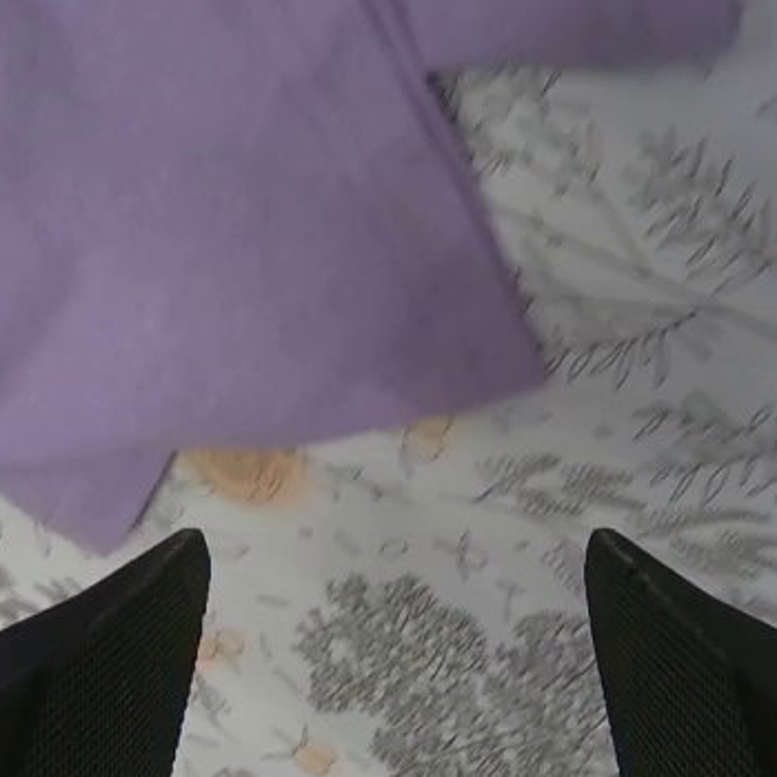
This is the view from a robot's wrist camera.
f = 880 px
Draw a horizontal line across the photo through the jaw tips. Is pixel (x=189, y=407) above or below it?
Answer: Pixel (x=189, y=407) appears above the jaw tips in the photo.
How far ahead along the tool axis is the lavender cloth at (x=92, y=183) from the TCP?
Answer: 90 mm forward.
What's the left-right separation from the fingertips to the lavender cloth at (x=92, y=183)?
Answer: 70 mm left, roughly.
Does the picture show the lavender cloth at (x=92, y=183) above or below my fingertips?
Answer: The lavender cloth at (x=92, y=183) appears above the fingertips in the picture.
